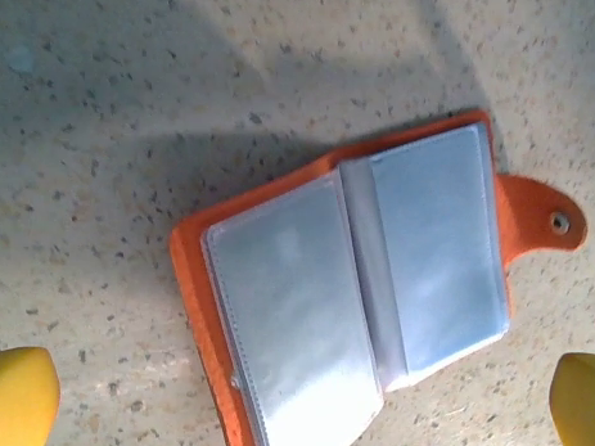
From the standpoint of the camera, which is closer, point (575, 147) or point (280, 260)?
point (280, 260)

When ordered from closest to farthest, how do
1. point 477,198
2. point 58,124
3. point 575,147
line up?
1. point 58,124
2. point 477,198
3. point 575,147

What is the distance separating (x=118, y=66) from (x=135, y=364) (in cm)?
9.9

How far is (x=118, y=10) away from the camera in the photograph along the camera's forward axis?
147 millimetres

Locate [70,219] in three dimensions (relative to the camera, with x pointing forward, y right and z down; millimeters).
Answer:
(155, -71, -1)

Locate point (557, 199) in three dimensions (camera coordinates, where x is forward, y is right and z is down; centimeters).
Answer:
(20.8, 10.9, -1.0)

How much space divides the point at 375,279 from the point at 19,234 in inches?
4.74

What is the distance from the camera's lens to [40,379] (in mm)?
90

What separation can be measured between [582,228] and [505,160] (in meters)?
0.041

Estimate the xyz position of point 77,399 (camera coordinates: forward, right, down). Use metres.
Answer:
(0.168, -0.073, 0.058)

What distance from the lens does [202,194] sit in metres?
0.169

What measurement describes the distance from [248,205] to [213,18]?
0.207ft

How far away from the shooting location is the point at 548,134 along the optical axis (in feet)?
0.730

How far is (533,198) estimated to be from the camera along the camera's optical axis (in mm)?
214

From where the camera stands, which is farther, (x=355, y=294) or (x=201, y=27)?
(x=355, y=294)

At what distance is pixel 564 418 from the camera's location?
92 mm

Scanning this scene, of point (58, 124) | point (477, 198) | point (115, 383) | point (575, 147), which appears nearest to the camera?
point (58, 124)

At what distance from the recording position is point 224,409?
148 mm

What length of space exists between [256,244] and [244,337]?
26 mm

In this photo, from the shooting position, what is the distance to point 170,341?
0.577ft

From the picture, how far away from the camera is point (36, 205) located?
0.493ft

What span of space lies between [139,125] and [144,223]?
0.032m

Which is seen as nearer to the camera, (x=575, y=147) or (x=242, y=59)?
(x=242, y=59)
